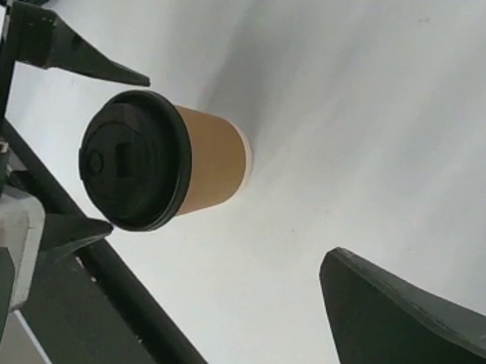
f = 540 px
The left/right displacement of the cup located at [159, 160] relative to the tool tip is 0.2 in left.
